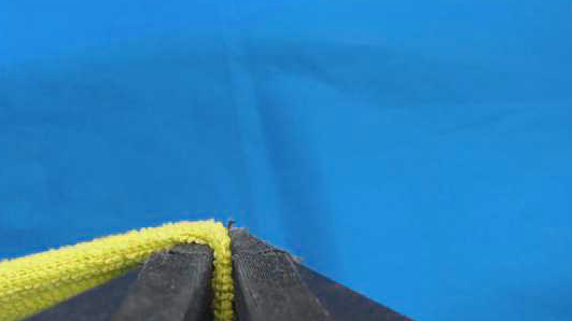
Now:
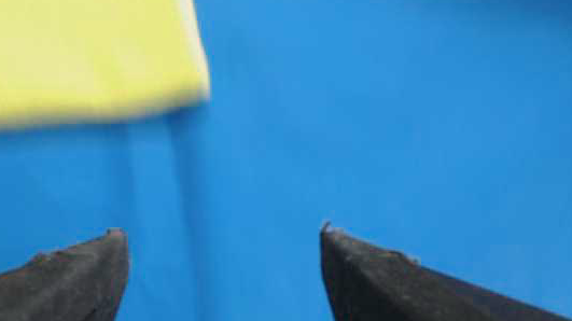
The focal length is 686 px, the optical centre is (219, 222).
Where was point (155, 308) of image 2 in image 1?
out of view
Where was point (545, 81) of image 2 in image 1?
out of view
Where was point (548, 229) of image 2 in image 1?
out of view
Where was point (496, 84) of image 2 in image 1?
out of view
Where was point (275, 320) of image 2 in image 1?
out of view
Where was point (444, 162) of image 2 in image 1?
out of view
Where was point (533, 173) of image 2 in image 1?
out of view
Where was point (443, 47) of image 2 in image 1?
out of view
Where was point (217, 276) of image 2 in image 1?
out of view
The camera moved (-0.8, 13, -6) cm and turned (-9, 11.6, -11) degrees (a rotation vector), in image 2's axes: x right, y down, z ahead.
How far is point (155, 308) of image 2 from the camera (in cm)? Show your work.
Same point in image 1: out of view, so can't triangulate
Estimated depth ~ 28.8 cm
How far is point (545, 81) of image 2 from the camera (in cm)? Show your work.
Same point in image 1: out of view, so can't triangulate
Estimated depth ~ 33.5 cm
